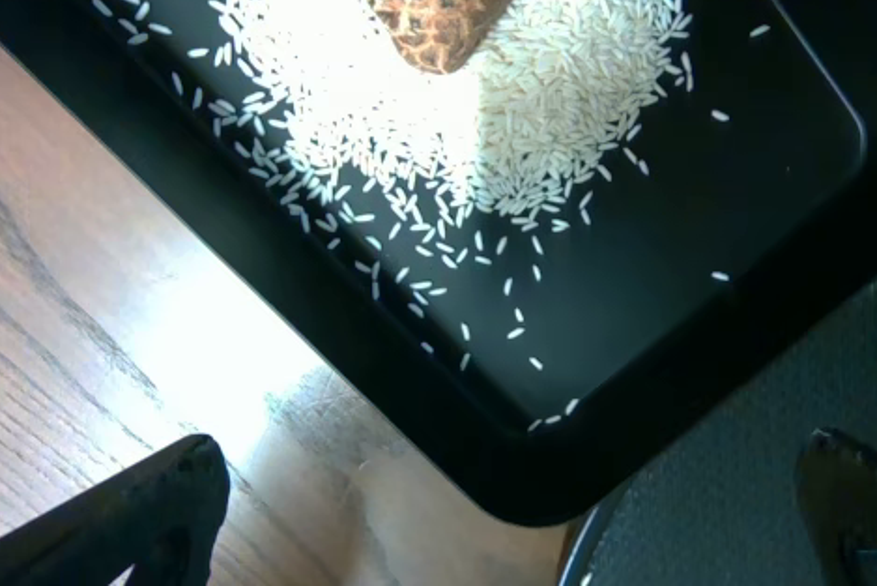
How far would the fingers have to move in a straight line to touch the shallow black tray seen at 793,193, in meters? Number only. 0.162
